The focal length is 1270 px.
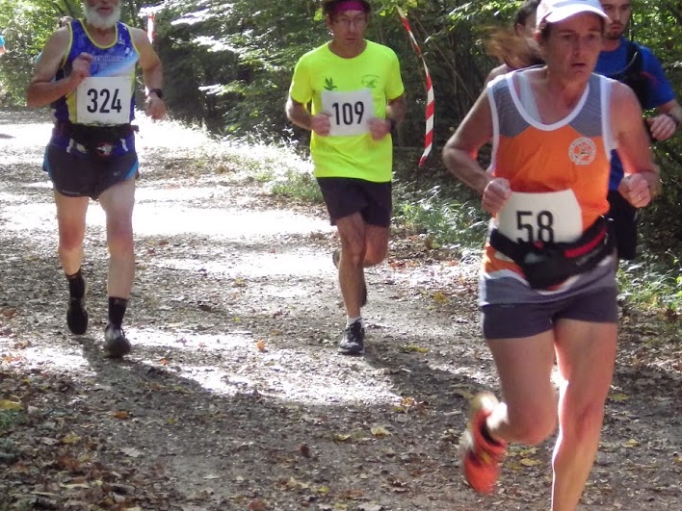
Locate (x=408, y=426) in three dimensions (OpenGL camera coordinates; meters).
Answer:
(0.38, -0.96, -7.16)

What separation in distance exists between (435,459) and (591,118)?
2.60m

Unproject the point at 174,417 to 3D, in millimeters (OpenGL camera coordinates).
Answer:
(-921, -898, -7133)

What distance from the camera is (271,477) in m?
6.29

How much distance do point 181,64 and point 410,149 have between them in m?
9.96

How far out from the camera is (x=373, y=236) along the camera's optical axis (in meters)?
8.44

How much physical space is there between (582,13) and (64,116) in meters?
4.37

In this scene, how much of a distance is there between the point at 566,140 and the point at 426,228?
9.28 metres

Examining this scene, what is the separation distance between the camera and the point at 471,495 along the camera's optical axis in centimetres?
615

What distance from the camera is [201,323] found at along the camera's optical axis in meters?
9.60

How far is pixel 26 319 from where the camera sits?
370 inches

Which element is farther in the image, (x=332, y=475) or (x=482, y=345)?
(x=482, y=345)

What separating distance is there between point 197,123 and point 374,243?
20.9 m

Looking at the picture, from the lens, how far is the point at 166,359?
841 centimetres

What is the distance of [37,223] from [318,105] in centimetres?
674

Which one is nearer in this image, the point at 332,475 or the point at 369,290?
the point at 332,475

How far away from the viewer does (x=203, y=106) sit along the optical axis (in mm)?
30085

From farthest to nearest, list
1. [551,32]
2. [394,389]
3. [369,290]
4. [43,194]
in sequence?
[43,194] > [369,290] > [394,389] > [551,32]

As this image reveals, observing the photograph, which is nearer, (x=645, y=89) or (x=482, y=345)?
(x=645, y=89)

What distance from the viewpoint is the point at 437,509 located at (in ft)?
19.5

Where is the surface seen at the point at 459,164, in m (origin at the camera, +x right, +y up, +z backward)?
(0.46, 0.36, -4.92)

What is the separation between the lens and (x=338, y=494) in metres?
6.11

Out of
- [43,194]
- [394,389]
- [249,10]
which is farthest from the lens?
[249,10]
